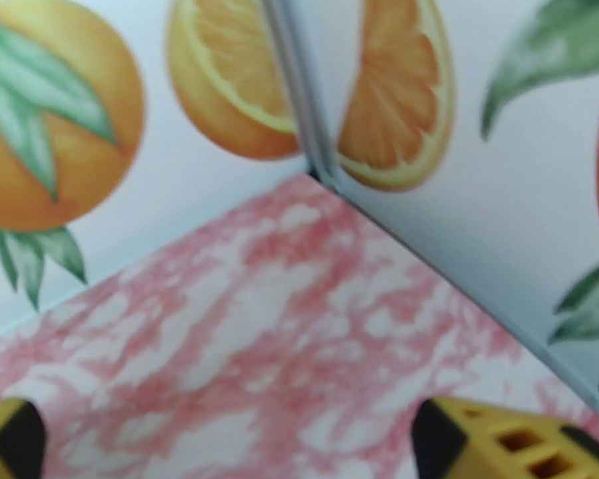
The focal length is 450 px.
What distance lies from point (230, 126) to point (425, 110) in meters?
0.248

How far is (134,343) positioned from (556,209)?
0.413 metres

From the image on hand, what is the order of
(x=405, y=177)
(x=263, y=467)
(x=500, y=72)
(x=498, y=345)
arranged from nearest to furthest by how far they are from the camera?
1. (x=500, y=72)
2. (x=263, y=467)
3. (x=498, y=345)
4. (x=405, y=177)

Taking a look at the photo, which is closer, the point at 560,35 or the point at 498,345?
the point at 560,35

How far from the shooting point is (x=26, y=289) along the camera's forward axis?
1.577 feet

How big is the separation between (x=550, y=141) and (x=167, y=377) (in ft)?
1.248

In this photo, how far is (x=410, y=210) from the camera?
49.8 cm

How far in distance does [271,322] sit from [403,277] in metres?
0.135

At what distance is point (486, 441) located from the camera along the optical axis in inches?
2.81

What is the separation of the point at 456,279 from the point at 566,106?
26.4 centimetres

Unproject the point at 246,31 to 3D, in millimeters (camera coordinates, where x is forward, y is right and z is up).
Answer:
(470, -56, 241)

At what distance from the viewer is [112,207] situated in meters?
0.493

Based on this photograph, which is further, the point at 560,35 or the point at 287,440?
the point at 287,440

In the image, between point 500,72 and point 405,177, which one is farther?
point 405,177

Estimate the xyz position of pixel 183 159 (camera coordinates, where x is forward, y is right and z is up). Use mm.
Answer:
(515, -138, 96)

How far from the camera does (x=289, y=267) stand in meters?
0.463

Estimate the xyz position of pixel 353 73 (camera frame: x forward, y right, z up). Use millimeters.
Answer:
(451, 63, 177)

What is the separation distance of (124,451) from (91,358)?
12.5 centimetres

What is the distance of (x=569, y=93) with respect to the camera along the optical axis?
23.5 cm

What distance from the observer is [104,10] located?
1.226 ft

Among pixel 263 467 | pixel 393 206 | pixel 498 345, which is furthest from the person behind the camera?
pixel 393 206

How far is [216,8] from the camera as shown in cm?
43.7

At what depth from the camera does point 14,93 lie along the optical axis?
1.198ft
